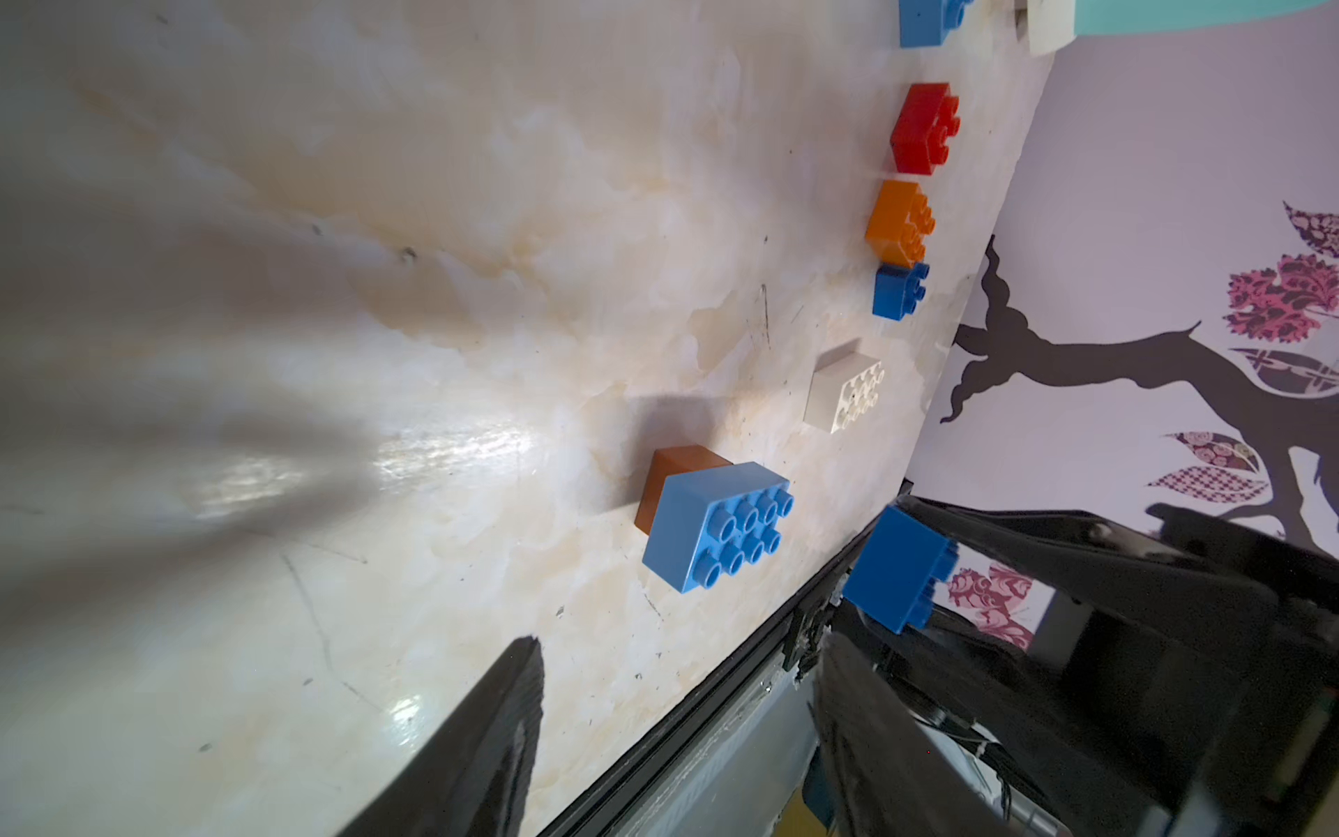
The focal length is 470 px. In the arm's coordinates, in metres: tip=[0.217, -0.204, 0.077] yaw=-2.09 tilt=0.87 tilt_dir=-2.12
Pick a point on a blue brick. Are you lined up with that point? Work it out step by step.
Blue brick: pixel (722, 507)
Spot straight below the gripper: (501, 520)
Offset right in the image: about 0.055 m
Offset up in the image: about -0.009 m (measured in the arm's xy plane; from this camera angle, the point appears above the landing spot)
Image right, in the arm's axes = (cos(yaw), sin(yaw)) = (cos(-2.09), sin(-2.09)) = (-0.496, -0.868)
Image up, in the arm's axes = (-sin(yaw), cos(yaw)) = (0.868, -0.496)
Move = offset right * image right + offset up * image up = 0.055 * (-0.496, -0.868) + (-0.009) * (0.868, -0.496) = (-0.035, -0.043) m
Goal = tip + move = (0.217, -0.204) + (-0.035, -0.043) = (0.182, -0.247) m
Distance to move = sqrt((-0.035)^2 + (-0.043)^2) = 0.055 m
Lined up (within 0.02 m)? 0.055 >= 0.02, so no
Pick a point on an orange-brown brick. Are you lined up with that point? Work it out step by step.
Orange-brown brick: pixel (899, 222)
Spot straight below the gripper: (501, 520)
Offset right in the image: about 0.244 m
Offset up in the image: about 0.049 m
Image right, in the arm's axes = (cos(yaw), sin(yaw)) = (cos(-2.09), sin(-2.09)) = (-0.496, -0.868)
Image up, in the arm's axes = (-sin(yaw), cos(yaw)) = (0.868, -0.496)
Move = offset right * image right + offset up * image up = 0.244 * (-0.496, -0.868) + 0.049 * (0.868, -0.496) = (-0.078, -0.236) m
Goal = tip + move = (0.217, -0.204) + (-0.078, -0.236) = (0.139, -0.440) m
Distance to move = sqrt((-0.078)^2 + (-0.236)^2) = 0.249 m
Lined up (within 0.02 m)? 0.249 >= 0.02, so no
